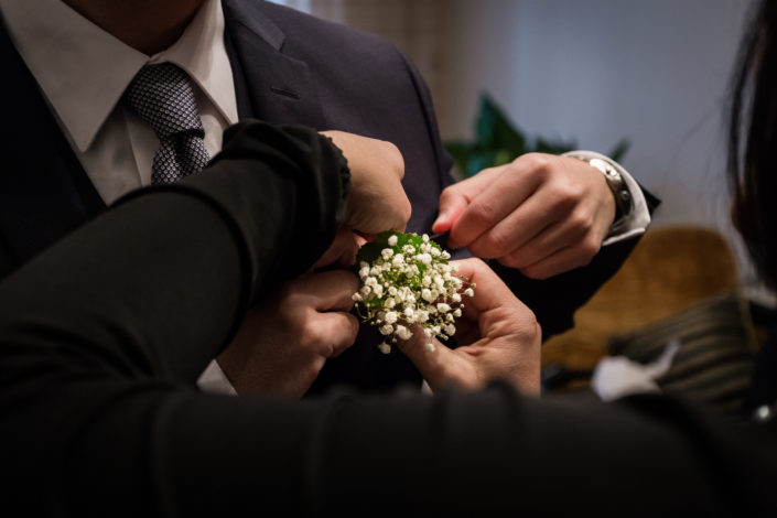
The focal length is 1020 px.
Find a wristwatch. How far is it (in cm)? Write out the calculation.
Location: (614, 189)
Edges: (595, 157), (625, 220)
Size in pixels = √((625 - 595)² + (220 - 157)²) = 70 px
Physical size ≈ 6.0 cm
Depth = focal length × physical size / size in pixels = 1020 × 6.0 / 70 = 87.4 cm
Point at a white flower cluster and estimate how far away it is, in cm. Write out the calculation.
Location: (410, 289)
Edges: (369, 244), (452, 335)
Size in pixels = √((452 - 369)² + (335 - 244)²) = 123 px
Physical size ≈ 8.4 cm
Depth = focal length × physical size / size in pixels = 1020 × 8.4 / 123 = 69.7 cm
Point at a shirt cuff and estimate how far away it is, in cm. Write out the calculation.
Location: (637, 203)
Edges: (601, 153), (638, 235)
Size in pixels = √((638 - 601)² + (235 - 153)²) = 90 px
Physical size ≈ 7.7 cm
Depth = focal length × physical size / size in pixels = 1020 × 7.7 / 90 = 87.3 cm
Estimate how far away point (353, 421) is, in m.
0.48
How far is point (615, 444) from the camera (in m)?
0.47
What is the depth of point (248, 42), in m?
0.82
